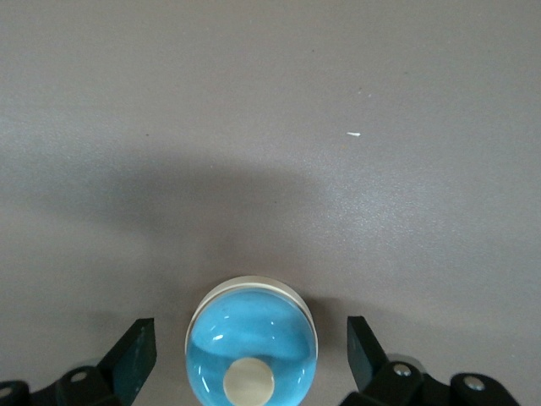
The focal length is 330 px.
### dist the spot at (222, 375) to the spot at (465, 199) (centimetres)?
Approx. 14.2 centimetres.

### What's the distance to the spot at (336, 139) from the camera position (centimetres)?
Approx. 16.4 centimetres.

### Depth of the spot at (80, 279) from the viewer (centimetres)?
Approx. 16.6 centimetres.

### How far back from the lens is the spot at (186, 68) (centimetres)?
Approx. 16.3 centimetres.

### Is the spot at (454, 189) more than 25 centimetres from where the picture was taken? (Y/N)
N.

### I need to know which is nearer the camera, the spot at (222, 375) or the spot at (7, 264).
The spot at (222, 375).

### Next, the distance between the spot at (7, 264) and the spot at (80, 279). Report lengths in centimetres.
Approx. 3.8 centimetres.

